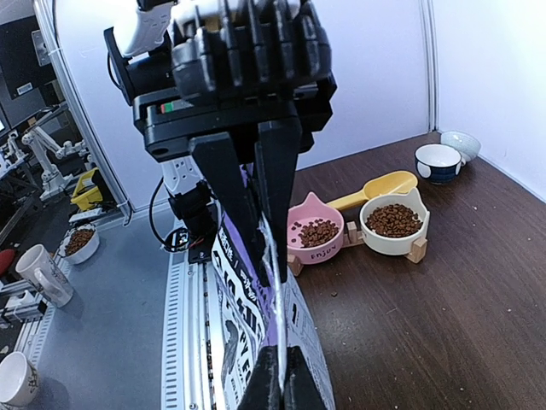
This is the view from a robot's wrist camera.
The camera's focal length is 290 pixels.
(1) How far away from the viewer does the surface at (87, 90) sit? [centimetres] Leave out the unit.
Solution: 60.4
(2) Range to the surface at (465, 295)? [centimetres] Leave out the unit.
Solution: 37.3
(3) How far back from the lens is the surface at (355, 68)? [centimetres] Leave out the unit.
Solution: 73.1
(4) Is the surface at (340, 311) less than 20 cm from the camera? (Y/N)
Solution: N
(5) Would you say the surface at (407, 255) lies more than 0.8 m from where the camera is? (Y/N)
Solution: N
